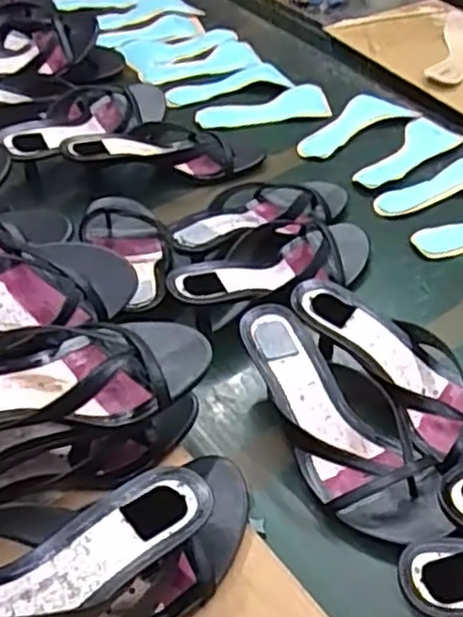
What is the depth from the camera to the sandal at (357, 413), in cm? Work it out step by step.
Edges: (263, 304), (411, 542)
Physical size across the line of sight: about 23.0 cm
Apparent size = sqrt((411 - 263)^2 + (542 - 304)^2) = 280 px
Focal length: about 730 px
Distance from the camera = focal length * physical size / apparent size = 730 * 23.0 / 280 = 60.0 cm
